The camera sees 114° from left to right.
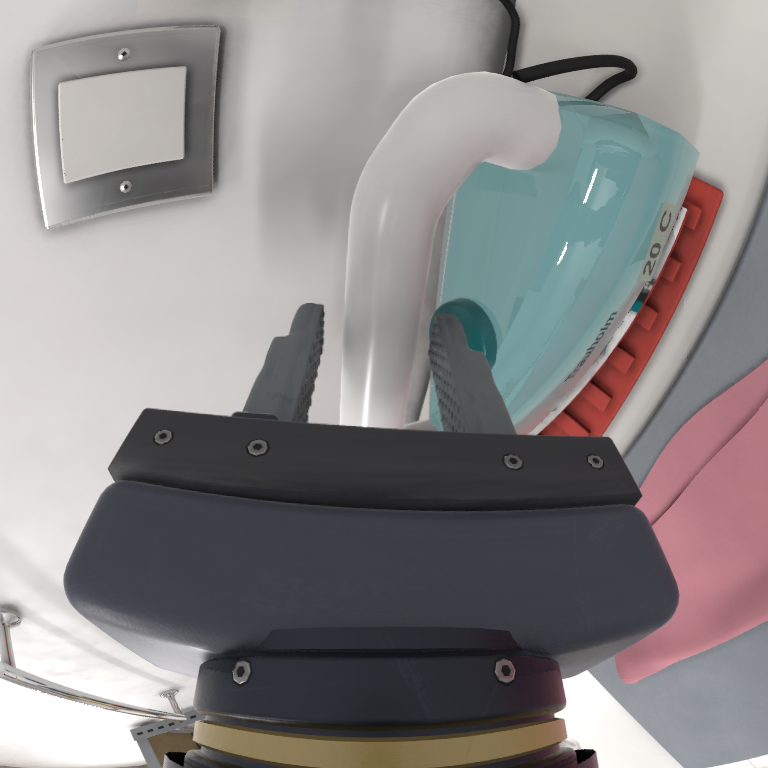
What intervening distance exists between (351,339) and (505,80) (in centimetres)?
10.9

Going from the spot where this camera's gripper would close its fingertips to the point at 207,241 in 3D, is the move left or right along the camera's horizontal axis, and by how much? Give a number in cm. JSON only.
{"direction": "left", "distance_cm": 9.1}

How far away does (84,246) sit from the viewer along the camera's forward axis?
0.460ft

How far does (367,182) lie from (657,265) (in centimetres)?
14.7

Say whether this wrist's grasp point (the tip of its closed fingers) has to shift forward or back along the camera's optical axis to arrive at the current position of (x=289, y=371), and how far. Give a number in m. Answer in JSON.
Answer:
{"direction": "back", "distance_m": 0.049}

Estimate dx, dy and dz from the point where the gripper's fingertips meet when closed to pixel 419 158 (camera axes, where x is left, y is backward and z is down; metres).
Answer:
(-0.013, 0.064, -0.042)

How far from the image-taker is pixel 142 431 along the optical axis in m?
0.070

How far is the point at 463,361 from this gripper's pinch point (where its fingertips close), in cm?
4.9

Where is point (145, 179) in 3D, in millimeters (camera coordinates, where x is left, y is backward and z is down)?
(107, -134, -92)

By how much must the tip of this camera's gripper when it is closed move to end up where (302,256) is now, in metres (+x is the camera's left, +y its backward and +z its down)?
(0.047, -0.060, -0.054)

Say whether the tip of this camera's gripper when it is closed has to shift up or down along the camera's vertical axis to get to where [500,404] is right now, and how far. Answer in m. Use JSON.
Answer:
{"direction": "down", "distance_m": 0.029}

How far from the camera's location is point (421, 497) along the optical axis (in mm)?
65

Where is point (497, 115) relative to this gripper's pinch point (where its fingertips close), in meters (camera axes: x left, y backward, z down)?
(-0.038, 0.066, -0.060)

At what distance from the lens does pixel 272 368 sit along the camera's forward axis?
0.114 metres

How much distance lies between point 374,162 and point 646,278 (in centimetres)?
12.8

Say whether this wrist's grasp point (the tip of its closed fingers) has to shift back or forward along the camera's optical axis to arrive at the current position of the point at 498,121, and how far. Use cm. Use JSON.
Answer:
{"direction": "back", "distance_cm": 6.5}

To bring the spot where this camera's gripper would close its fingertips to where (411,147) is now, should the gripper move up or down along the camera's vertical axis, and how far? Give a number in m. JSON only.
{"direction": "up", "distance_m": 0.045}

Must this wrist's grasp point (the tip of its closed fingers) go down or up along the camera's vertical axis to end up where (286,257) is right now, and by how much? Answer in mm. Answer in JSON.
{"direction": "up", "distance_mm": 52}

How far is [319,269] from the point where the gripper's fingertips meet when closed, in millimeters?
96

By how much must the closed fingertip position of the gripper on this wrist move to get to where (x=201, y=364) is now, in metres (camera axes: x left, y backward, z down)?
(0.112, -0.062, 0.011)
